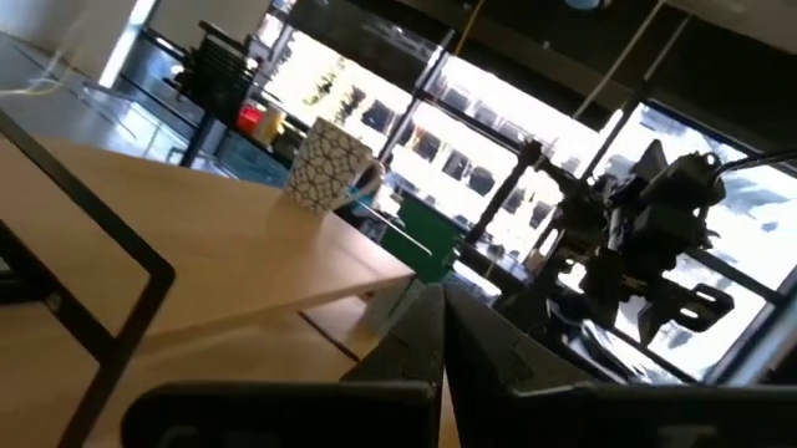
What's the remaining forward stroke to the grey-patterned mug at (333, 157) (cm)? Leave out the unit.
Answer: 33.2
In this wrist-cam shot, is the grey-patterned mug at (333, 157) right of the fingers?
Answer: No.
